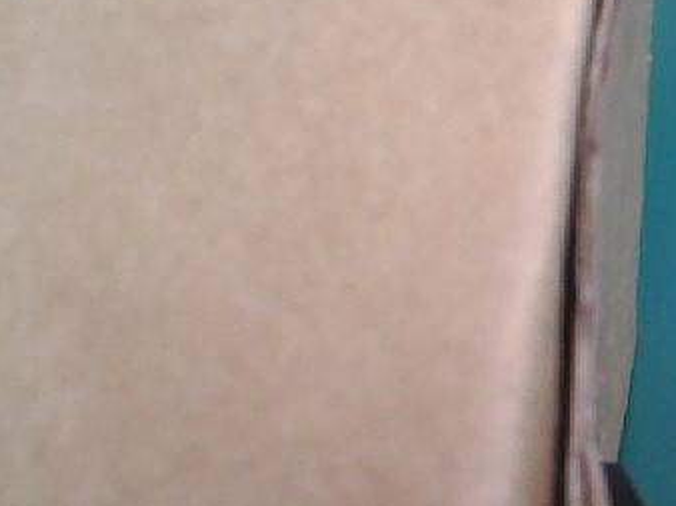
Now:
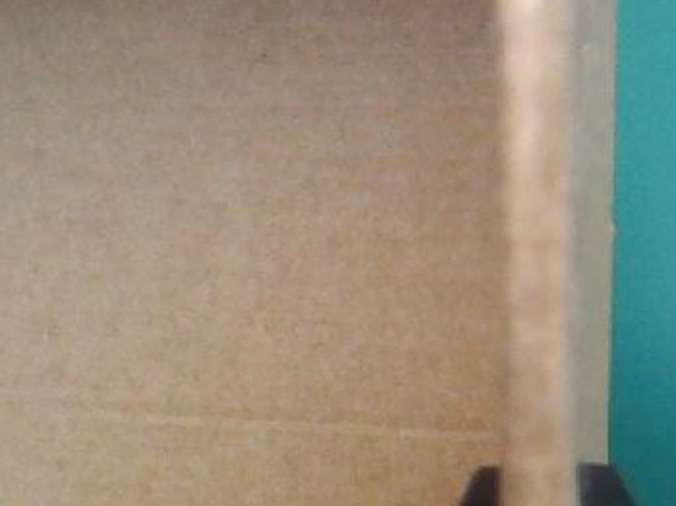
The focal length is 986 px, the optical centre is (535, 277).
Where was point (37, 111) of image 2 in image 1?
out of view
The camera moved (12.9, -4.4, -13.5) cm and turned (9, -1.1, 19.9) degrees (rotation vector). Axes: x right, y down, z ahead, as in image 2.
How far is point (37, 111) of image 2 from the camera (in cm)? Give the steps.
Match in image 1: out of view, so can't triangulate
Depth by eye ≈ 17.7 cm
